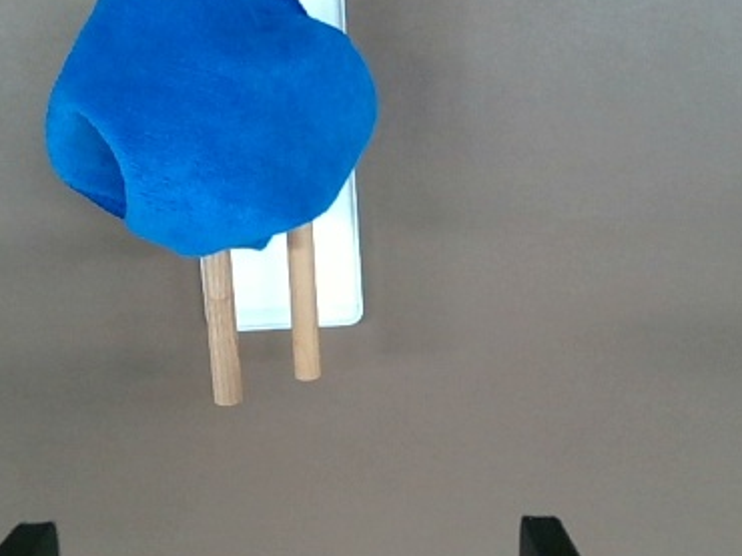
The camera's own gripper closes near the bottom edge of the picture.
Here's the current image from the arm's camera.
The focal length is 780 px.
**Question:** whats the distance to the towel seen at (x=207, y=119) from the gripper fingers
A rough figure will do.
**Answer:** Roughly 8 inches.

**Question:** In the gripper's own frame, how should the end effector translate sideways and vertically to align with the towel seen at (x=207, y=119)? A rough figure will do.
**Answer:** Left by 2 inches, up by 4 inches.

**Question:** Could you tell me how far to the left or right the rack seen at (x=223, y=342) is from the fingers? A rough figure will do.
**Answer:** Left by 2 inches.

